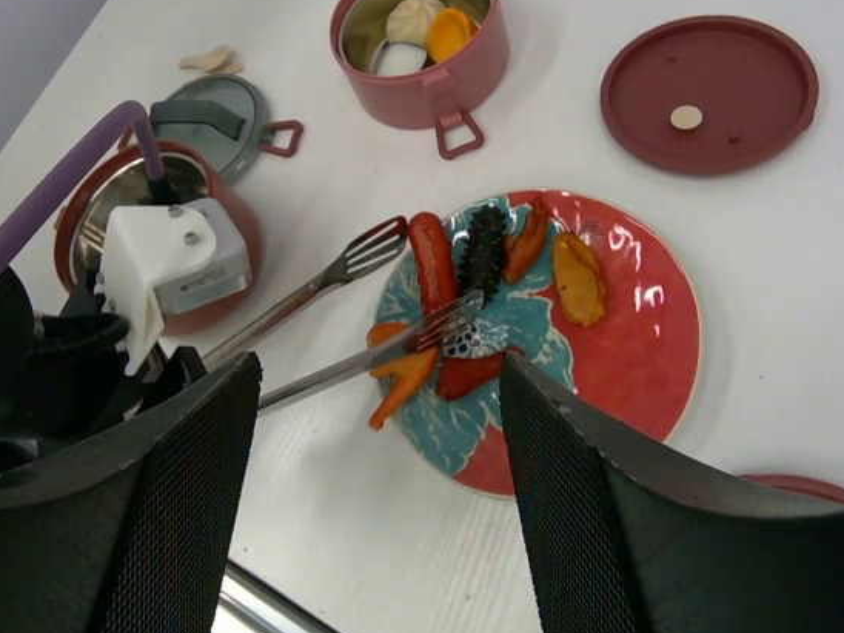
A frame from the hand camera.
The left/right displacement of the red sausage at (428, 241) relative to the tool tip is 32 millimeters to the right.
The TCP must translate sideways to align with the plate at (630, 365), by 156 millimeters to the right.
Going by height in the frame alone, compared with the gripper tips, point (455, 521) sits lower.
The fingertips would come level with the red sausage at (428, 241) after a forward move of 211 millimeters.
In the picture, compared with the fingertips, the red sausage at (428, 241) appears higher.
